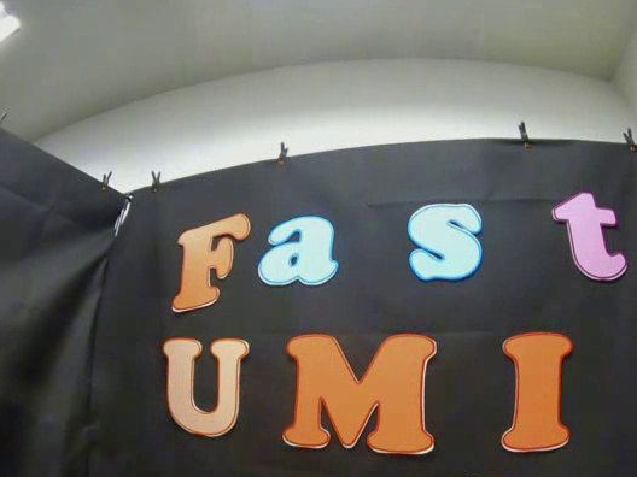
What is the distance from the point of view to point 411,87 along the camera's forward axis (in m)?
2.658

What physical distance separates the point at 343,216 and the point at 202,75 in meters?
2.761

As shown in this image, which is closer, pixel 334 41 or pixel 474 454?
pixel 474 454

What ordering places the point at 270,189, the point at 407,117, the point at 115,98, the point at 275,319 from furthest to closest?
the point at 115,98 → the point at 407,117 → the point at 270,189 → the point at 275,319

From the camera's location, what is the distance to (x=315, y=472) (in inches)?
30.20

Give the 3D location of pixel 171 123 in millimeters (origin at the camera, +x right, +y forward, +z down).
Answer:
(-1226, 3070, -1165)

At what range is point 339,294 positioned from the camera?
3.343ft

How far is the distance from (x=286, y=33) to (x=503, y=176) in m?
2.426

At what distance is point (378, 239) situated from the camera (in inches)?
42.51

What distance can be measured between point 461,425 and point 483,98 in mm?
2531

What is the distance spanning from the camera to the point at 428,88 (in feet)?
8.599

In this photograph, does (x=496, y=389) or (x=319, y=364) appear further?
(x=319, y=364)

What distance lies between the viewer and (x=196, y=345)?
1.088 m

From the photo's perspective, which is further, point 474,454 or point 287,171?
point 287,171

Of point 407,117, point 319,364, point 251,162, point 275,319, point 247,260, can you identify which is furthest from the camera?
point 407,117

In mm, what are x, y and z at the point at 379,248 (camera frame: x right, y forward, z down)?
(163, 1060, 29)

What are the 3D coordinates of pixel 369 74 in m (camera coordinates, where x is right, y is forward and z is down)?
(0.350, 2.844, -1.504)

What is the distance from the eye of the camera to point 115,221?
159.2cm

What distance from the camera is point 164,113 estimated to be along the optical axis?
319.9 cm

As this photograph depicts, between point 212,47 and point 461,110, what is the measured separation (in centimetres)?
198.7

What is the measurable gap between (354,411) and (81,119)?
13.906 ft

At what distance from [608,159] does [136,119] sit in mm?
3603

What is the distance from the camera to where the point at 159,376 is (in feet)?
3.517
